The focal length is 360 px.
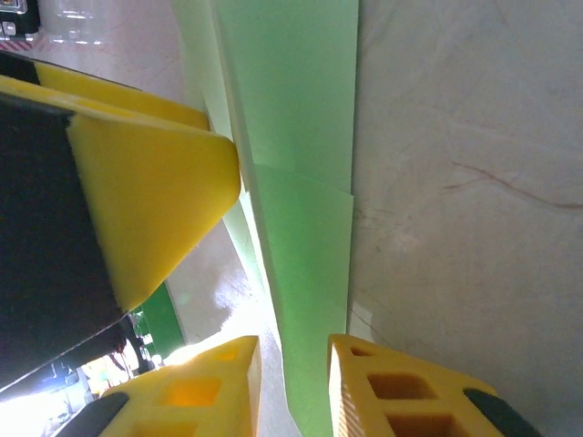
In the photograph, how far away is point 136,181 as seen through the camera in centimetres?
6.0

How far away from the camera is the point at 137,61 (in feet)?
0.612

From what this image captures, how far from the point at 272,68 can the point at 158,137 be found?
0.153 feet

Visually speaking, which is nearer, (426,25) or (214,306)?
(426,25)

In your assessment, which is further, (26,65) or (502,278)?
(26,65)

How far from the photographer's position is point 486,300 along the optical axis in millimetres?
68

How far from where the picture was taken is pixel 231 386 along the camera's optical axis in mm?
66

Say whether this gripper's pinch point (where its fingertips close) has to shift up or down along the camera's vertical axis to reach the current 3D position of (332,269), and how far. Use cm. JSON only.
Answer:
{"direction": "up", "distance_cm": 2.1}

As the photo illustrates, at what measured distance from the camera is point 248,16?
0.100 metres

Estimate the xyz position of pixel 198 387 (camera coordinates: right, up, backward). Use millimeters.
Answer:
(-18, -34, -72)

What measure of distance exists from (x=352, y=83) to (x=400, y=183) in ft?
0.082

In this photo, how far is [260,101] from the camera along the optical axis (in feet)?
0.340

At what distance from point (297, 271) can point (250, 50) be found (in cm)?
6.7

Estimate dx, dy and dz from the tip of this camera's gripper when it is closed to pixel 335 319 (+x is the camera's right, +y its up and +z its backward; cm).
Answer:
(1.3, 0.6, -1.1)

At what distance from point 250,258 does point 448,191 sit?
8.4cm

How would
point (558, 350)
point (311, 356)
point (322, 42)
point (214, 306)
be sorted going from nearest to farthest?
point (558, 350) < point (322, 42) < point (311, 356) < point (214, 306)

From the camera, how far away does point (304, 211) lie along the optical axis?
0.331ft

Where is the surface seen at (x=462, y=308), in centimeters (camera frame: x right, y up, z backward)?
(3.6, -1.8, -7.3)

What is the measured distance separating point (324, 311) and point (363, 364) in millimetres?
34

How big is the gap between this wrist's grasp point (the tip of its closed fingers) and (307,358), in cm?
2.8

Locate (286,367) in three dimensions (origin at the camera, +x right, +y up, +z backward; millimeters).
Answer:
(0, -53, -128)

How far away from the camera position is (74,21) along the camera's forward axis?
0.273 meters

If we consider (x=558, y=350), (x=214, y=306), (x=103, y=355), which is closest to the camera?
(x=558, y=350)

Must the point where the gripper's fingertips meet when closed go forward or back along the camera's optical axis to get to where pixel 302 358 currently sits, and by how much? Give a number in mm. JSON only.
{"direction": "forward", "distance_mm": 27}

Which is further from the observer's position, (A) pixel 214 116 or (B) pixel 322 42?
(A) pixel 214 116

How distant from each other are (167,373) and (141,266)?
0.023 meters

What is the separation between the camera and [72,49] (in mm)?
300
